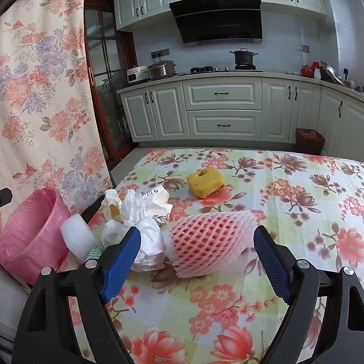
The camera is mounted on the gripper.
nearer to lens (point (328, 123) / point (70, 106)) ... point (70, 106)
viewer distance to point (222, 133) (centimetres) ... 166
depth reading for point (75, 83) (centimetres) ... 51
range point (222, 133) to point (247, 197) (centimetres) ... 147
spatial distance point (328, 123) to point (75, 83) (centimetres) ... 172
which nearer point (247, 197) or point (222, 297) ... point (222, 297)
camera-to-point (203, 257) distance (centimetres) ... 19
